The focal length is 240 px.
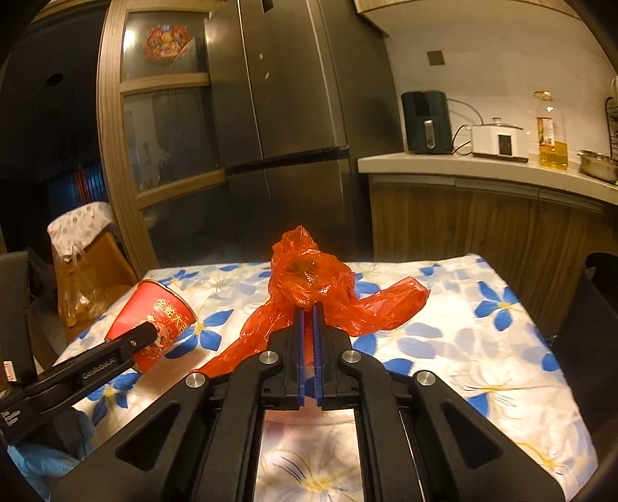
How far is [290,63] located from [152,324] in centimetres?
87.1

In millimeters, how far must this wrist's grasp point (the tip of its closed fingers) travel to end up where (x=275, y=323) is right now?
23

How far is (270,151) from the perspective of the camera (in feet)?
2.903

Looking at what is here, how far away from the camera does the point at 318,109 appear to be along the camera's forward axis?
2.224 feet

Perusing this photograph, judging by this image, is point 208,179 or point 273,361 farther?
point 208,179

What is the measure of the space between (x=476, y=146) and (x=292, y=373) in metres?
1.046

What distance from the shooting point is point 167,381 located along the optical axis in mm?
203

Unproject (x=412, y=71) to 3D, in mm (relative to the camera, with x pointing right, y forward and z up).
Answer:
(563, 914, 977)

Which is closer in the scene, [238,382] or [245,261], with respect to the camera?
[238,382]

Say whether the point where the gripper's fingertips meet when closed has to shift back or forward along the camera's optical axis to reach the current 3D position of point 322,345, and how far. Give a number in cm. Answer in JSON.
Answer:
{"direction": "back", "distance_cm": 3.7}

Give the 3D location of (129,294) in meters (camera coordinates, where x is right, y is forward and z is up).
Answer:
(-0.416, 0.437, -0.096)

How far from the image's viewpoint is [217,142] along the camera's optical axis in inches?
46.48

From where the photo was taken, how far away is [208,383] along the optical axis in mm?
68

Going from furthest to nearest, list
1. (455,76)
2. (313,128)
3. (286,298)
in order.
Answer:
(455,76)
(313,128)
(286,298)

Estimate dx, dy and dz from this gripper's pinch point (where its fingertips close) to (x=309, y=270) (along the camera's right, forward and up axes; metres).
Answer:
(0.000, 0.019, 0.025)

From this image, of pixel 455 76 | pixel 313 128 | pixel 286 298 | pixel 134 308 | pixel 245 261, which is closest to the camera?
pixel 286 298

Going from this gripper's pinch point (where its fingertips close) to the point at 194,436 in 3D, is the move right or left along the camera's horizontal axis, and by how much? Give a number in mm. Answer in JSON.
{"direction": "left", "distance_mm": 35}

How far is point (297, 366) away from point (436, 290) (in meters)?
0.305

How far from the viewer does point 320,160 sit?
0.769m

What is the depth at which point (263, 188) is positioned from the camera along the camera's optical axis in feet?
3.307

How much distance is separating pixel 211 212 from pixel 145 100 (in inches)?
28.95

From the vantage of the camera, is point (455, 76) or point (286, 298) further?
point (455, 76)

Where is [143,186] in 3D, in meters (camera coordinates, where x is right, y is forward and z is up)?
(-0.788, 0.917, 0.317)

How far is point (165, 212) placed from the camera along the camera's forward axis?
3.344ft

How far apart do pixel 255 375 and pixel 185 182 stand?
1.218 metres

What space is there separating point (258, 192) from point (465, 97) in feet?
3.781

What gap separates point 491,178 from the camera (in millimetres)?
534
